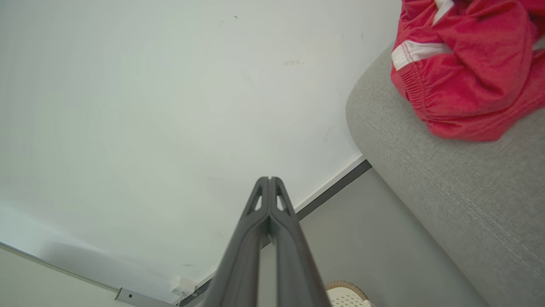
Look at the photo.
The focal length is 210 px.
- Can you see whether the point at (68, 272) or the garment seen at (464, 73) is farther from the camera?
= point at (68, 272)
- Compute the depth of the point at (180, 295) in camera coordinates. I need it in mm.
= 998
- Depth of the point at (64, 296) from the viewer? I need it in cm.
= 66.9
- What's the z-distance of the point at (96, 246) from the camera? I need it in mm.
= 857
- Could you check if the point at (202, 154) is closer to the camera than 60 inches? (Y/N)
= Y
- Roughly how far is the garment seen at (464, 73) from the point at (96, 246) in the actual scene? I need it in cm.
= 120.7
